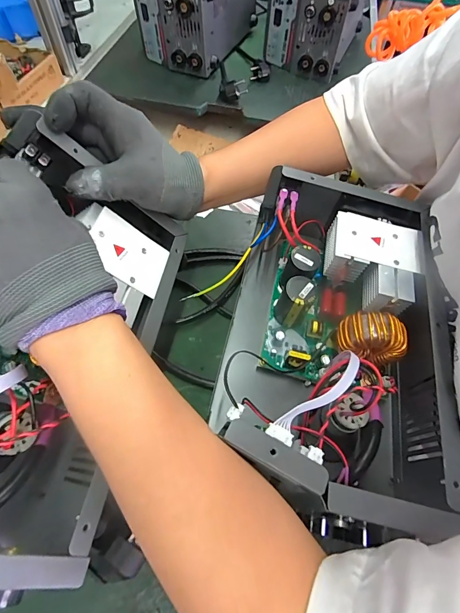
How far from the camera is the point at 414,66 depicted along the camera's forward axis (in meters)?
0.28

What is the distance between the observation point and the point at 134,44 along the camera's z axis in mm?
770

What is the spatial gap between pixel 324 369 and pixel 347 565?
15.2 centimetres

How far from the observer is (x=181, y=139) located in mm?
695

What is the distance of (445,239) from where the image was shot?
267mm

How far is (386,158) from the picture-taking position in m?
0.35

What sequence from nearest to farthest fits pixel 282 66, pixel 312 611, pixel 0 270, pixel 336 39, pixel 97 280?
pixel 312 611 → pixel 0 270 → pixel 97 280 → pixel 336 39 → pixel 282 66

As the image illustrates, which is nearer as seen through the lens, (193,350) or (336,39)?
(193,350)

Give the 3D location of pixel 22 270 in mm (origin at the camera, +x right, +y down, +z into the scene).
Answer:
(-117, -21, 200)

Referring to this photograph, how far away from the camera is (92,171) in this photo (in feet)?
0.89

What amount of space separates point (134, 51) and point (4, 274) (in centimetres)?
80.0

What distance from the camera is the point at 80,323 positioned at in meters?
0.22

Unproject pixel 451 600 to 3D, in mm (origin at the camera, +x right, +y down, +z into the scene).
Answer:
(90, 118, 152)

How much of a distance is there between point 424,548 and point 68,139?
1.130 feet

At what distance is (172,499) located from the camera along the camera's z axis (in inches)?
7.44

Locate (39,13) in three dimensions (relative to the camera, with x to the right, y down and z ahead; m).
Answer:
(-0.354, -0.547, 0.616)

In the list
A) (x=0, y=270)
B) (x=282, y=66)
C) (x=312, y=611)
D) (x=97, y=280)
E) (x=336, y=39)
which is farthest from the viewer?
(x=282, y=66)

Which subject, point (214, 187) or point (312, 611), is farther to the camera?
point (214, 187)

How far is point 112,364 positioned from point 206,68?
713 mm

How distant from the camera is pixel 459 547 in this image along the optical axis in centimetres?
17.9

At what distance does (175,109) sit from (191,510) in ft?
2.40

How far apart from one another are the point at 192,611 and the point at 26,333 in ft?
0.55

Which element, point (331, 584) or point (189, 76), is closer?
point (331, 584)
